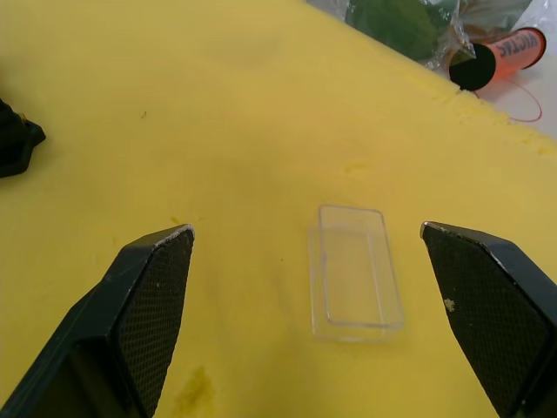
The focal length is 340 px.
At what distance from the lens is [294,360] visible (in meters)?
0.14

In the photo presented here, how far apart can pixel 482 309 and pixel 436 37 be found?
36.9 centimetres

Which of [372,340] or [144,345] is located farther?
[372,340]

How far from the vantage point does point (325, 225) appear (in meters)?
0.19

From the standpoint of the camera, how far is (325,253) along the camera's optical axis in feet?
0.58

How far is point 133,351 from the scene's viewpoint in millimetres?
62

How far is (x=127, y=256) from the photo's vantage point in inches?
2.85

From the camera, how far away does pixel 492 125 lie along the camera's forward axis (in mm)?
291

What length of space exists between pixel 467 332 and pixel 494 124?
0.28 m

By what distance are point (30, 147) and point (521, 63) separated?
19.41 inches

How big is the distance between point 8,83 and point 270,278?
0.20 meters

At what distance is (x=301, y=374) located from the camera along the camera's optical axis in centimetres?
13.7

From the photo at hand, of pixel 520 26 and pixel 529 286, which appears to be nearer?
pixel 529 286

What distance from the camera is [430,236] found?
10.0 cm

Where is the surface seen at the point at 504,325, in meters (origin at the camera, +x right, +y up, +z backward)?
(0.044, -0.023, -0.067)

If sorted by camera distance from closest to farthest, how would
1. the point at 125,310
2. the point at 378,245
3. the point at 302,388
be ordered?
1. the point at 125,310
2. the point at 302,388
3. the point at 378,245

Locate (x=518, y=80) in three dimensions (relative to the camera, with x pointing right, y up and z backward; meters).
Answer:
(0.295, 0.157, -0.416)
